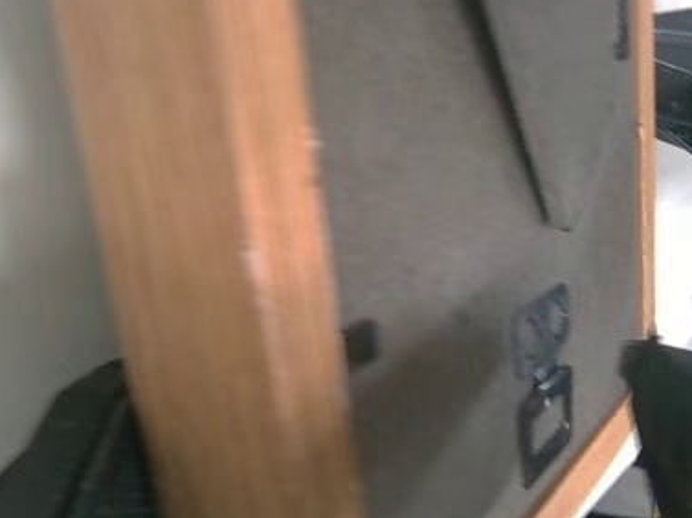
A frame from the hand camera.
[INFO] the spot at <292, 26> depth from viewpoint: 6.8 cm
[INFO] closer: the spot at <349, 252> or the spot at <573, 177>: the spot at <349, 252>
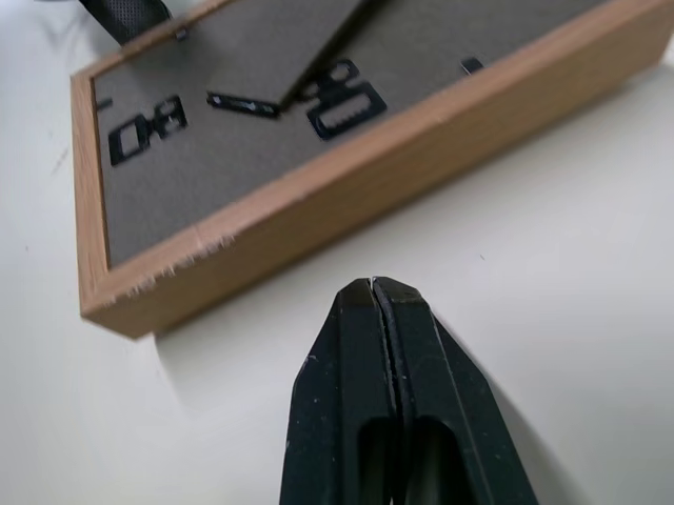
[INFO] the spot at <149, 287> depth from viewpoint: 10.9 cm
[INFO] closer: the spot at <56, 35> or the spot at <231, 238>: the spot at <231, 238>
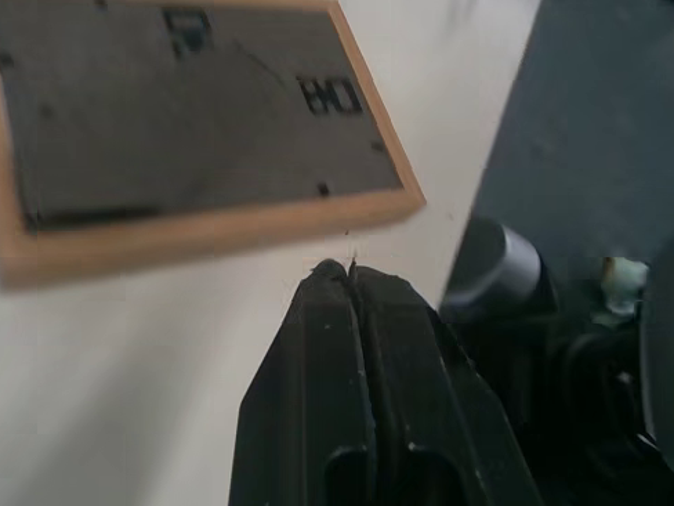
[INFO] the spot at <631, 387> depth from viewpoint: 29.6 cm
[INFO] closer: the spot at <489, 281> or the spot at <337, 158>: the spot at <337, 158>
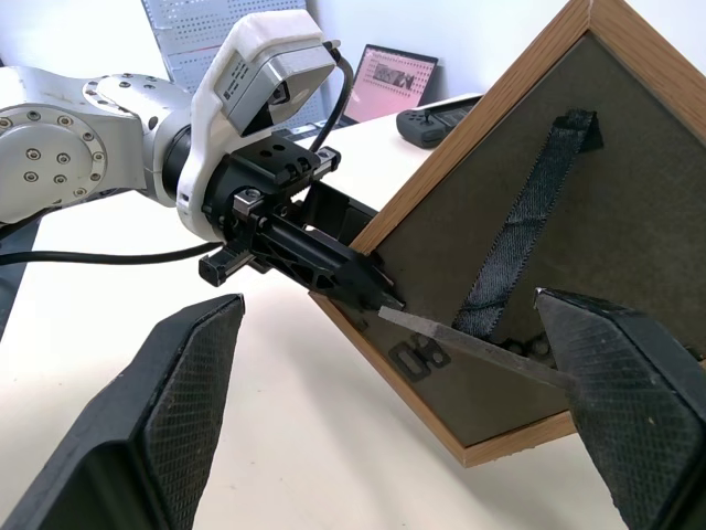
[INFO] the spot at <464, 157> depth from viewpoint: 15.0 cm
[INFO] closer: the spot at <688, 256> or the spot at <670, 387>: the spot at <670, 387>
